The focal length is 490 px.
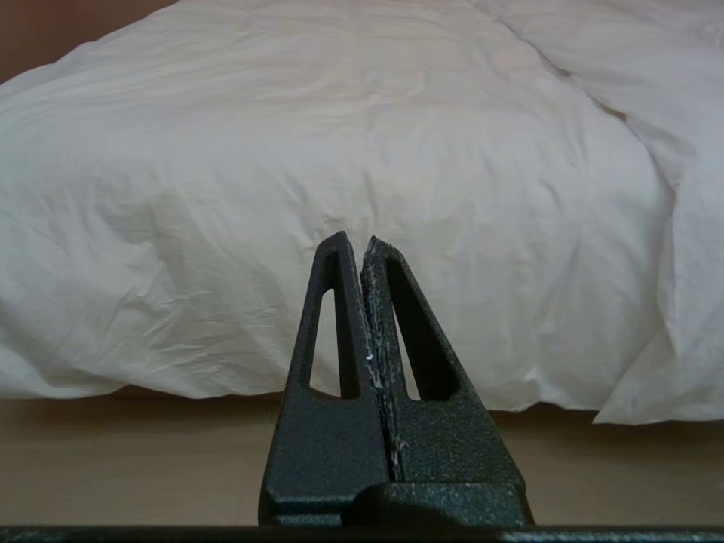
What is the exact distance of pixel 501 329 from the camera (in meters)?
0.77

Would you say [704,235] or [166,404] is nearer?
[704,235]

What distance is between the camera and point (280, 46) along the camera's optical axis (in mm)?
1180

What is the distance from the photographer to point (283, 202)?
2.320 ft

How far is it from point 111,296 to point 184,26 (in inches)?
38.17

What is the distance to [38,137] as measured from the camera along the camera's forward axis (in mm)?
706

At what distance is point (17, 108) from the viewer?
2.524ft

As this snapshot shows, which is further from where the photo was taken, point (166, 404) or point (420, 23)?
point (420, 23)

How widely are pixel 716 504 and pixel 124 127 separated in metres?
1.24

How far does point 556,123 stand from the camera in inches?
32.13

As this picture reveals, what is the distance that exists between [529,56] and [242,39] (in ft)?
2.33

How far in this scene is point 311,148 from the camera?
73.8cm

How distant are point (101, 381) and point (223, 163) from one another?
399 mm

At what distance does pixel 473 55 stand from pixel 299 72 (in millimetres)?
461

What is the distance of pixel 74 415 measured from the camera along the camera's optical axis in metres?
1.00

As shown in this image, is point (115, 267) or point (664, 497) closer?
point (115, 267)

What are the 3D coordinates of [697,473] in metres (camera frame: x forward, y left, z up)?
(1.005, -0.658, -0.398)

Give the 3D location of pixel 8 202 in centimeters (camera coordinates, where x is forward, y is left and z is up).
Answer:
(67.4, 51.4, 10.1)

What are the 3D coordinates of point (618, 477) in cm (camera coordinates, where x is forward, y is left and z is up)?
(98.6, -49.7, -40.2)

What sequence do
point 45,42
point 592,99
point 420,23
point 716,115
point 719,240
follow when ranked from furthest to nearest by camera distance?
point 45,42 > point 420,23 > point 592,99 > point 716,115 > point 719,240

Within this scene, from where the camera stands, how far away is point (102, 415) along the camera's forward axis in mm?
1001

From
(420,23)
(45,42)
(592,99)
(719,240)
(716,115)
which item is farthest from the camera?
(45,42)

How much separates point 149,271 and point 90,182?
0.15 m
